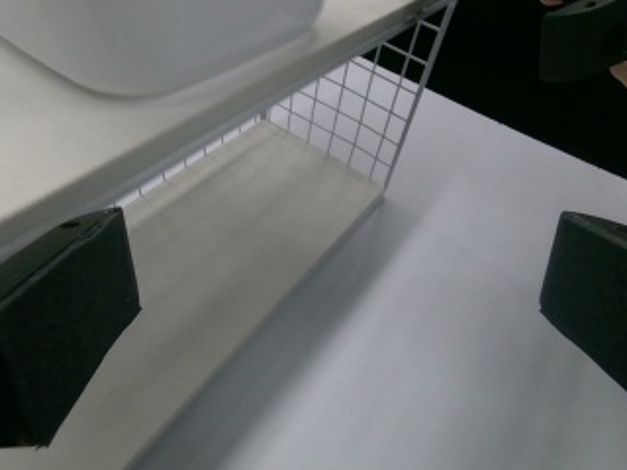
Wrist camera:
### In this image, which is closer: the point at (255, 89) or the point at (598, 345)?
The point at (598, 345) is closer.

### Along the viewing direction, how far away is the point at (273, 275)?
Approximately 0.328 meters.

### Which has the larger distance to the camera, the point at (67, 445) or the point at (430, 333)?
My answer is the point at (430, 333).

